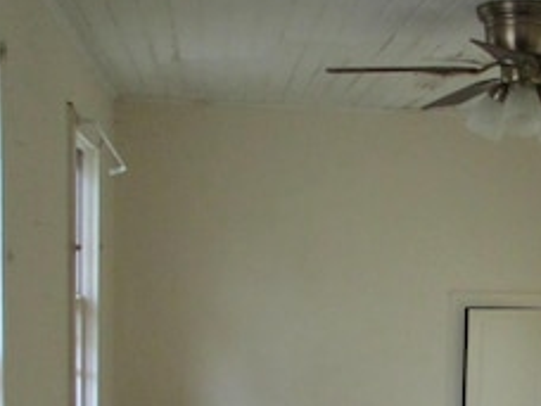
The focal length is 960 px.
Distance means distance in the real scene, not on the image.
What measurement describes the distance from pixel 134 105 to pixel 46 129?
2088 mm

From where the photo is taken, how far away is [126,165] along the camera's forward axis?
495 centimetres

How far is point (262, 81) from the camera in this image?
14.2 ft

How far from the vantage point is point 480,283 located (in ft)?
16.1

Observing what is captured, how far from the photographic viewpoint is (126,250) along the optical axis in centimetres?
490

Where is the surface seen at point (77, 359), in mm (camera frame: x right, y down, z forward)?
(-694, 578, 3643)

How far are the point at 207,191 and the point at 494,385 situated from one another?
177 cm

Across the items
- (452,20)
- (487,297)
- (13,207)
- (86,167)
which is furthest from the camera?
(487,297)

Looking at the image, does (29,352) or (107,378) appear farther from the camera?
(107,378)

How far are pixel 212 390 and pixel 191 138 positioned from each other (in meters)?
1.25

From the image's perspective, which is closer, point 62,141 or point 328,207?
point 62,141

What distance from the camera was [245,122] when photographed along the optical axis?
195 inches

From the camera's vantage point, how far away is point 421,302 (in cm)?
492

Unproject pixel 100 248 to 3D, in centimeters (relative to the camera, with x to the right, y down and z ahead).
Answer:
(-69, 20, 423)

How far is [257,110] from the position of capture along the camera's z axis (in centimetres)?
496

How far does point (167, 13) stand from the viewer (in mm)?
3141

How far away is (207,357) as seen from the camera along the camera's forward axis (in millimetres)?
4887

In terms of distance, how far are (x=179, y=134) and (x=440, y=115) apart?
1306mm

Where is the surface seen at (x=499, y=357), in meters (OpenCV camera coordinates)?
(1.19, 0.80, 4.86)

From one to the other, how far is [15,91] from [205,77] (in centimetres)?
190

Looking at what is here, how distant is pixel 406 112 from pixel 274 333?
131 centimetres

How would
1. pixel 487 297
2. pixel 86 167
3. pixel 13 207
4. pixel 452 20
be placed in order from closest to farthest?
pixel 13 207
pixel 452 20
pixel 86 167
pixel 487 297

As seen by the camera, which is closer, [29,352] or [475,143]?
[29,352]
